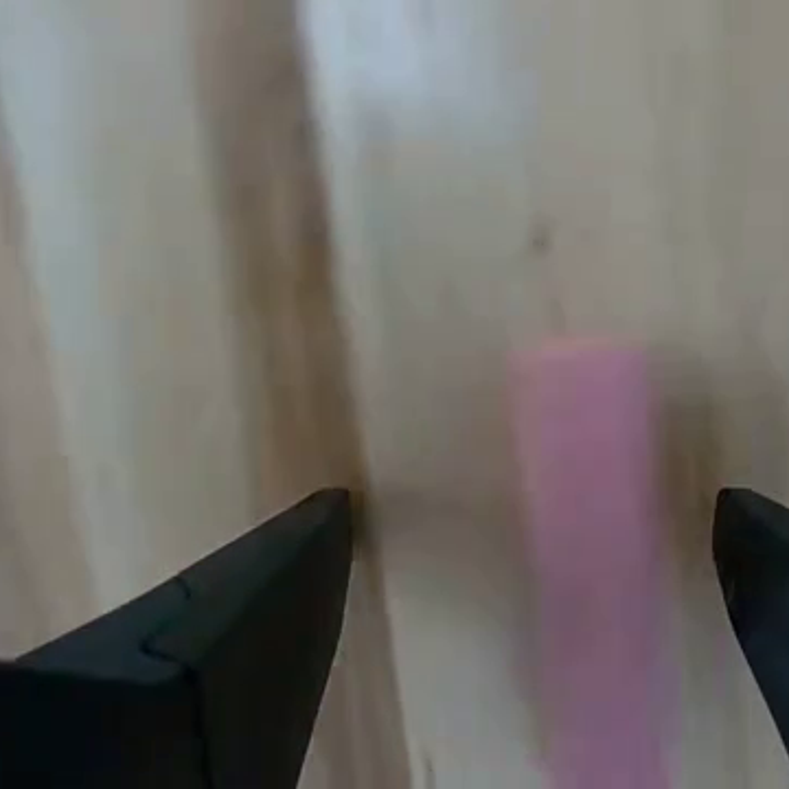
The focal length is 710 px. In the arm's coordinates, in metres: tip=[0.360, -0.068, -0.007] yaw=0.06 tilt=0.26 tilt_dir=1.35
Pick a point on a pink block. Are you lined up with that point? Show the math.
Pink block: at (588, 538)
Going straight down, the gripper lands at: (537, 518)
Error right in the image ≈ 0.009 m
Error up in the image ≈ -0.004 m
Image right, in the arm's axes = (cos(yaw), sin(yaw)) = (cos(0.06), sin(0.06)) = (0.998, 0.060)
Image up, in the arm's axes = (-sin(yaw), cos(yaw)) = (-0.060, 0.998)
Move = error right × image right + error up × image up = 0.009 × (0.998, 0.060) + (-0.004) × (-0.060, 0.998) = (0.009, -0.003) m
New position = tip + move = (0.360, -0.068) + (0.009, -0.003) = (0.369, -0.071) m
Distance to move = √(0.009² + (-0.003)²) = 0.009 m
Lined up (within 0.02 m)? 0.009 < 0.02, so yes
